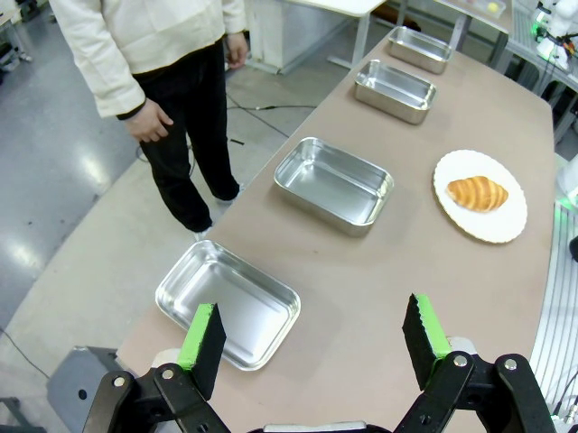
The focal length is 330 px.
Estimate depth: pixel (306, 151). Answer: roughly 0.59 m
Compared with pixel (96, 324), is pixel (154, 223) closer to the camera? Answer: no
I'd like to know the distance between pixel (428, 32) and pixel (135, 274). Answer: roughly 3.12 m
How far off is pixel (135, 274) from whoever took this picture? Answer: roughly 1.46 m
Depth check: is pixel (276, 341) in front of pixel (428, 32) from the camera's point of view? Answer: yes
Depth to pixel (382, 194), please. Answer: roughly 0.56 m
